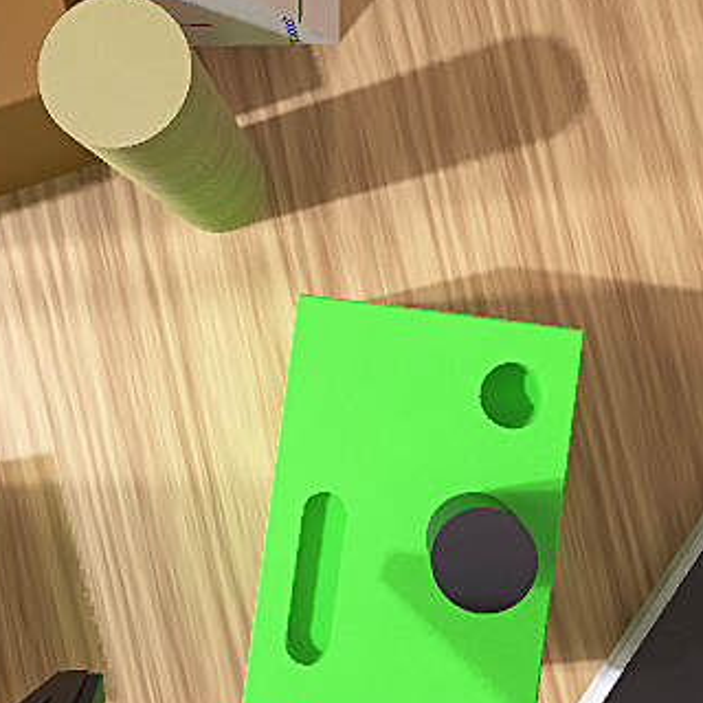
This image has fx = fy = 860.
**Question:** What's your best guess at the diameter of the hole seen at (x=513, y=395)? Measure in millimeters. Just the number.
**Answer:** 13

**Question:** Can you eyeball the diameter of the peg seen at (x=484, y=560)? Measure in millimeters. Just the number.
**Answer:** 18

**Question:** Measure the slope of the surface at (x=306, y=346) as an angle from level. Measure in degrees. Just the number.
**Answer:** 1

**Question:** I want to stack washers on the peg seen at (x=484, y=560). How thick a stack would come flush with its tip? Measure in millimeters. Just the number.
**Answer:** 18

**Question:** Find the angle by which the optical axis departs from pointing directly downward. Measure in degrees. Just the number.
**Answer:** 3

